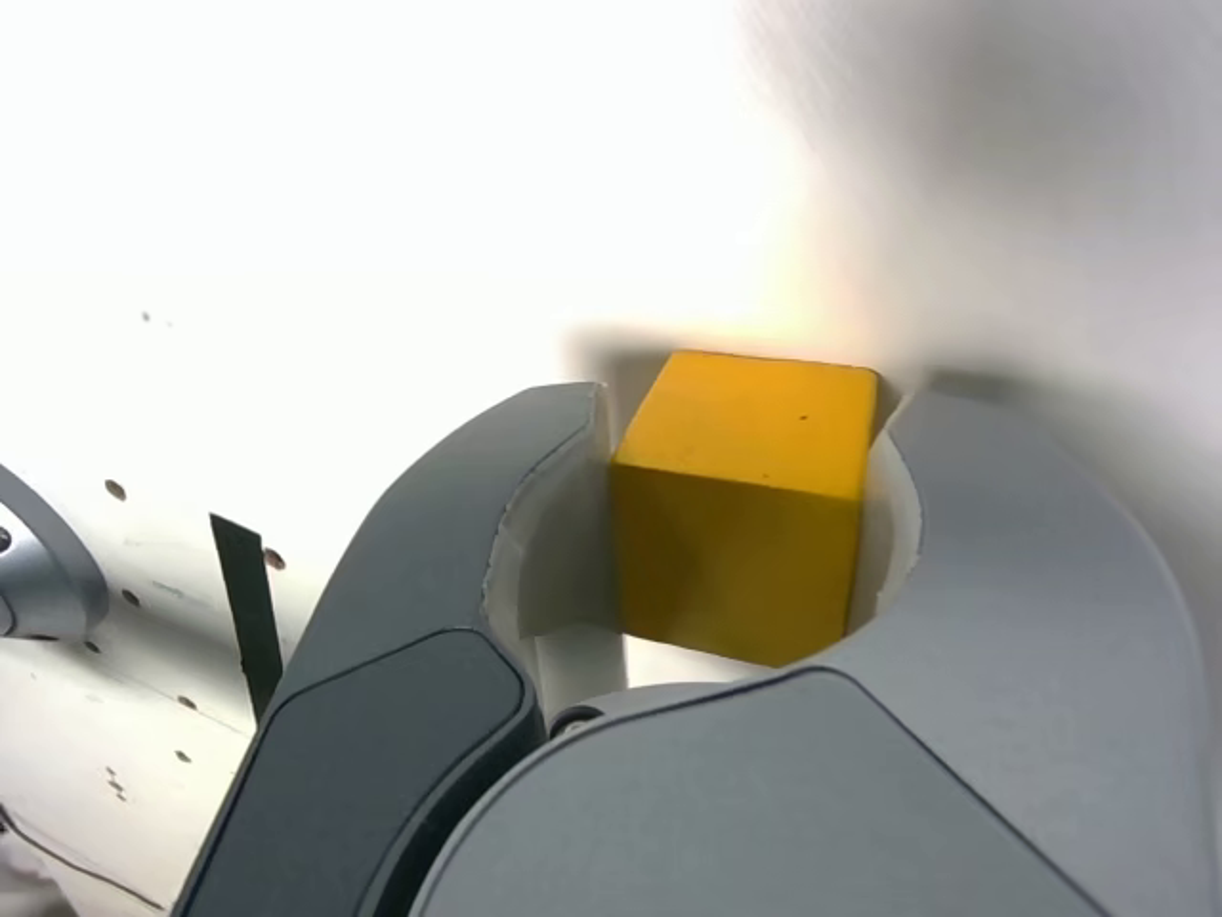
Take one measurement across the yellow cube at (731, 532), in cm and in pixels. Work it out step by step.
Actual span ≈ 5.4 cm
Endpoints: (710, 651), (762, 358)
Span in the image = sqrt((762 - 710)^2 + (651 - 358)^2) = 298 px
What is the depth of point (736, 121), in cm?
12.2
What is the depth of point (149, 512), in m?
0.258
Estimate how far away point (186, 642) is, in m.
0.307
